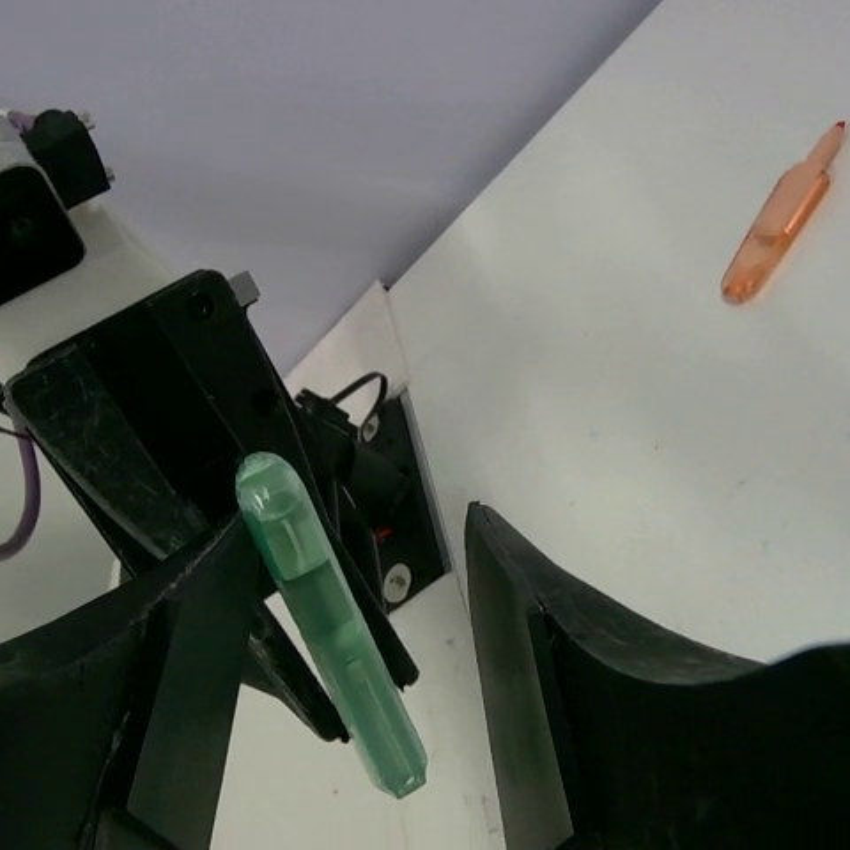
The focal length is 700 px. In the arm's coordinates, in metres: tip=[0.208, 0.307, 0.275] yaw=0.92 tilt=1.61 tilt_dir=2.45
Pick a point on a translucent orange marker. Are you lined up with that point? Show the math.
Translucent orange marker: pixel (797, 193)
Spot straight below the gripper: (826, 773)
Offset right in the image ≈ 0.114 m, ignoring height (the point only appears left of the landing spot because of the viewpoint)
Offset up in the image ≈ 0.276 m
Image right, in the arm's axes = (cos(yaw), sin(yaw)) = (cos(0.92), sin(0.92)) = (0.606, 0.796)
Image up, in the arm's axes = (-sin(yaw), cos(yaw)) = (-0.796, 0.606)
Move = offset right · image right + offset up · image up = 0.114 · (0.606, 0.796) + 0.276 · (-0.796, 0.606) = (-0.151, 0.258) m
New position = tip + move = (0.208, 0.307) + (-0.151, 0.258) = (0.057, 0.565) m
Length of the move = √((-0.151)² + 0.258²) = 0.299 m
Lined up (within 0.02 m)? 0.299 ≥ 0.02, so no
